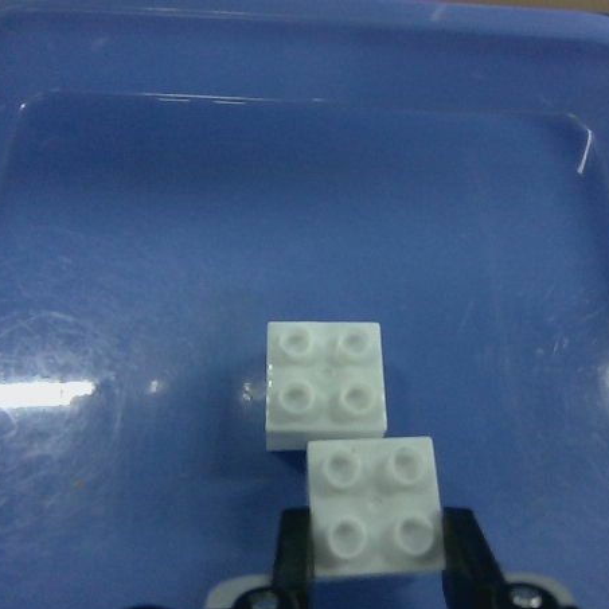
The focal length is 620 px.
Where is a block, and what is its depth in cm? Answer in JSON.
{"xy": [326, 379], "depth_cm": 16.6}
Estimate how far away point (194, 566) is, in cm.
16.3
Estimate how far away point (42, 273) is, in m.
0.20
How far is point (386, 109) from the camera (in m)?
0.24
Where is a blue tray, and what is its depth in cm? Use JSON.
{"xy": [141, 180], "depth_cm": 21.8}
